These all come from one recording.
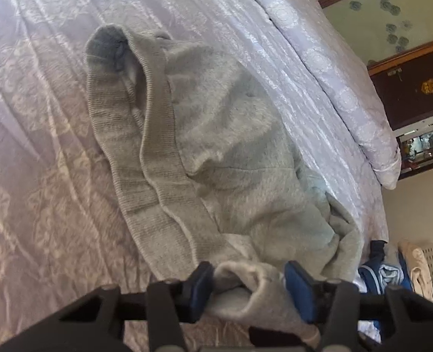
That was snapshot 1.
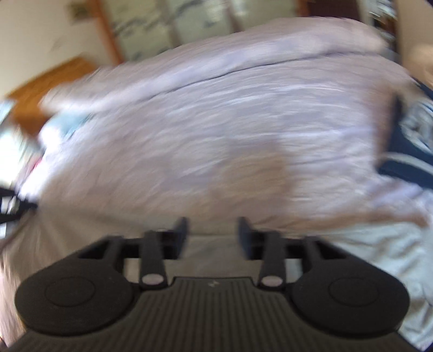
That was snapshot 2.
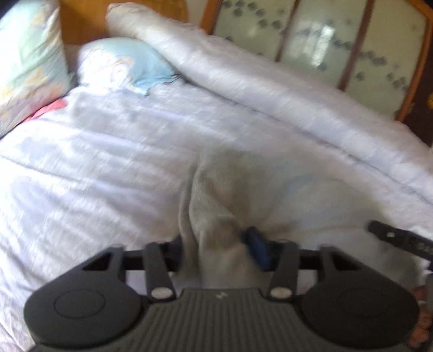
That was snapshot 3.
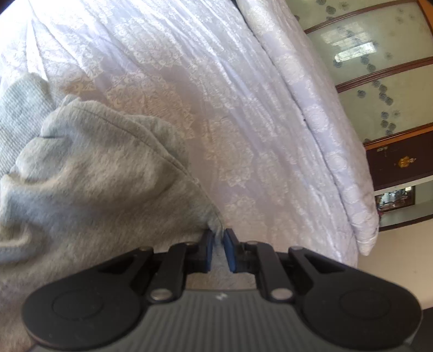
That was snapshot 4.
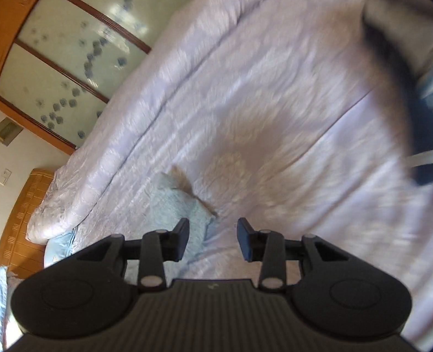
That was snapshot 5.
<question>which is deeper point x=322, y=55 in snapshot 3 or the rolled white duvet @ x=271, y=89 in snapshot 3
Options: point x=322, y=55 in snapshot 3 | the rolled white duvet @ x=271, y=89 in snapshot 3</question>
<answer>point x=322, y=55 in snapshot 3</answer>
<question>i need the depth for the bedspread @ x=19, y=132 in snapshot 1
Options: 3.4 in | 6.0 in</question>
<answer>6.0 in</answer>
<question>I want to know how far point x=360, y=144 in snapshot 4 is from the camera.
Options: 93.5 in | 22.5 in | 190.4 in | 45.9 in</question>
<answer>45.9 in</answer>
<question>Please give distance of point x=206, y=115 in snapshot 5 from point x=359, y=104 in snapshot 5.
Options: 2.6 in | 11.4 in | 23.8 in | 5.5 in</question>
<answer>11.4 in</answer>
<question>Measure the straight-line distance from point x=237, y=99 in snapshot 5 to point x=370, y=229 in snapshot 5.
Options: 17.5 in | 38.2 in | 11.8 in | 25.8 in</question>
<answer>11.8 in</answer>
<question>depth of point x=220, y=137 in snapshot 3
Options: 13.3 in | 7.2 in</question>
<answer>13.3 in</answer>
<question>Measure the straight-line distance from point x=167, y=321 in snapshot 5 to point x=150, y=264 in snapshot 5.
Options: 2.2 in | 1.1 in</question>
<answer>1.1 in</answer>
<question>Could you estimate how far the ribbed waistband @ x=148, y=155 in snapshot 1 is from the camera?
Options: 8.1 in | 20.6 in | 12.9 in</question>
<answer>8.1 in</answer>
